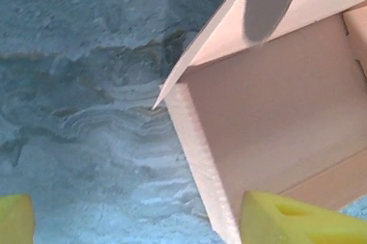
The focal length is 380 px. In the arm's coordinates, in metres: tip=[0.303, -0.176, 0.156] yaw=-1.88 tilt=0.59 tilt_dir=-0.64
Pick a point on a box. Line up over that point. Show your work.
Box: at (290, 120)
Going straight down, the gripper lands at: (86, 155)
Error right in the image: about 0.138 m
Error up in the image: about 0.020 m
Image right, in the arm's axes = (cos(yaw), sin(yaw)) = (cos(-1.88), sin(-1.88)) = (-0.304, -0.953)
Image up, in the arm's axes = (-sin(yaw), cos(yaw)) = (0.953, -0.304)
Move = error right * image right + error up * image up = 0.138 * (-0.304, -0.953) + 0.020 * (0.953, -0.304) = (-0.023, -0.138) m
Goal = tip + move = (0.303, -0.176) + (-0.023, -0.138) = (0.280, -0.314) m
Length of the move = sqrt((-0.023)^2 + (-0.138)^2) = 0.140 m
Lined up before the move (within 0.02 m)? 0.140 >= 0.02, so no
